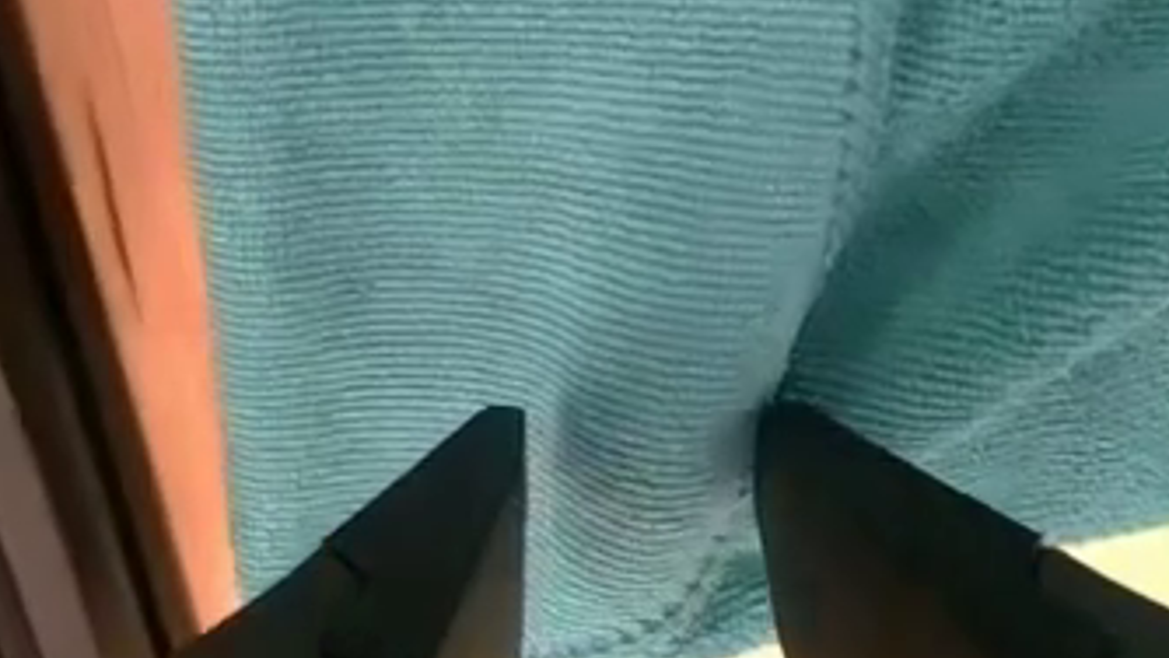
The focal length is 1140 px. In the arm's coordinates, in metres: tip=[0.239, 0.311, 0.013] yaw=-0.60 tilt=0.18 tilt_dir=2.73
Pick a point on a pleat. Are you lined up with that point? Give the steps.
Pleat: at (799, 341)
Spot straight below the gripper: (661, 443)
Gap right in the picture ≈ 0.013 m
Gap up in the picture ≈ 0.010 m
Picture right, in the arm's axes = (cos(yaw), sin(yaw)) = (cos(-0.60), sin(-0.60)) = (0.825, -0.565)
Picture up, in the arm's axes = (-sin(yaw), cos(yaw)) = (0.565, 0.825)
Move = gap right · picture right + gap up · picture up = 0.013 · (0.825, -0.565) + 0.010 · (0.565, 0.825) = (0.016, 0.001) m
New position = tip + move = (0.239, 0.311) + (0.016, 0.001) = (0.255, 0.312) m
Distance to move = √(0.016² + 0.001²) = 0.016 m
Lined up (within 0.02 m)? 0.016 < 0.02, so yes
